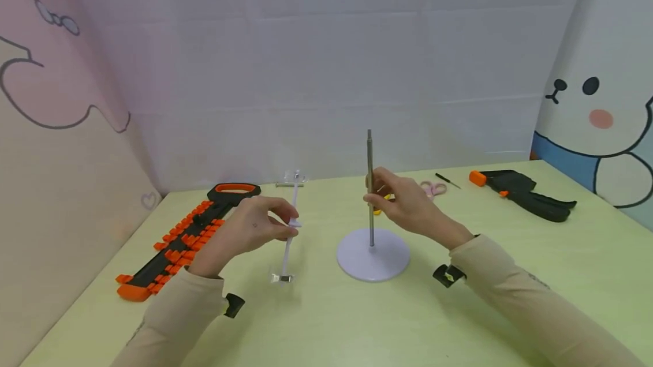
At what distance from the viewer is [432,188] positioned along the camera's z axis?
0.631m

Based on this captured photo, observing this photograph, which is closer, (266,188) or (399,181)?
(399,181)

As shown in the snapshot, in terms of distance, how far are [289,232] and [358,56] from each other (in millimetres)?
408

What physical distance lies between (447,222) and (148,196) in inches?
25.99

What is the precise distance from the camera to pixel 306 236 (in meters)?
0.548

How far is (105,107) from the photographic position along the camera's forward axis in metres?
0.600

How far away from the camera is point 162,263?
1.682 ft

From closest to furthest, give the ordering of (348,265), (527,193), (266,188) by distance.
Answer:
(348,265) < (527,193) < (266,188)

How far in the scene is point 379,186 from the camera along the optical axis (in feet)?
1.346

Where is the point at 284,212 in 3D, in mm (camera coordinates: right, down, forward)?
(-62, 48, 419)

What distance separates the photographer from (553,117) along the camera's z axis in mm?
636

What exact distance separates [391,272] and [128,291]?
0.426 m

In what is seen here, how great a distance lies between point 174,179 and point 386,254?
0.554 m

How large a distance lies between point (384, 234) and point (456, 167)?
1.085 ft

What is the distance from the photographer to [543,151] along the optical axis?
26.39 inches

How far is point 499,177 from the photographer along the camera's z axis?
620 mm

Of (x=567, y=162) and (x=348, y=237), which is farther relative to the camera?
(x=567, y=162)

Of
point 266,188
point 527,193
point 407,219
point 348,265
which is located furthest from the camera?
point 266,188

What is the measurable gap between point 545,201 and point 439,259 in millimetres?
289

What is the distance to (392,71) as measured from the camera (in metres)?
0.570

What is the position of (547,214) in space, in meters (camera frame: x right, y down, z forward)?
(0.424, 0.066, 0.514)

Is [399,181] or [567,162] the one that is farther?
[567,162]

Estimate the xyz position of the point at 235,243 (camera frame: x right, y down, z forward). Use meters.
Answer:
(-0.107, 0.079, 0.332)
